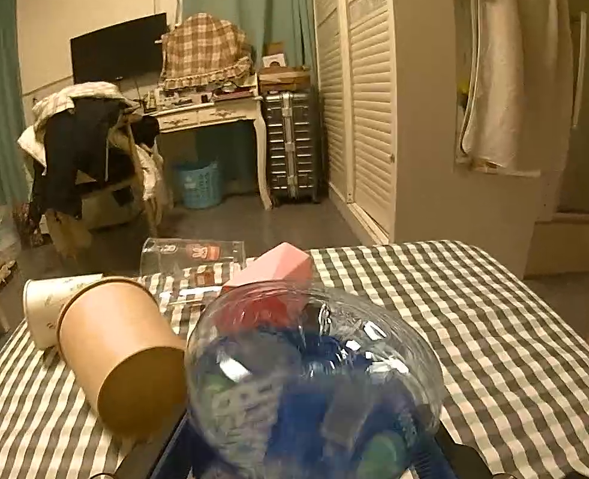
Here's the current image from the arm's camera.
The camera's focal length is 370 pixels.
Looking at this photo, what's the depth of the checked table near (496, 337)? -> ~0.26 m
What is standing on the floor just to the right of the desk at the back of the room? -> It is a silver-grey hard-shell suitcase.
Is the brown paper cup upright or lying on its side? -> The brown paper cup is lying on its side.
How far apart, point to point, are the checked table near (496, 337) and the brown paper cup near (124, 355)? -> ~0.27 m
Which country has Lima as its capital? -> Peru
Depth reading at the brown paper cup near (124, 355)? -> ~0.18 m
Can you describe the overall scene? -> This is a lived-in room seen from above a surface covered with a black and white checked cloth, where cups and other objects lie close to the camera. Behind it there is a chair piled with clothes, a pale desk, luggage and a dark screen on the wall. White louvered doors and a hanging white cloth are on the right.
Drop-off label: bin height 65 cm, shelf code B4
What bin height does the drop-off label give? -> 65 cm
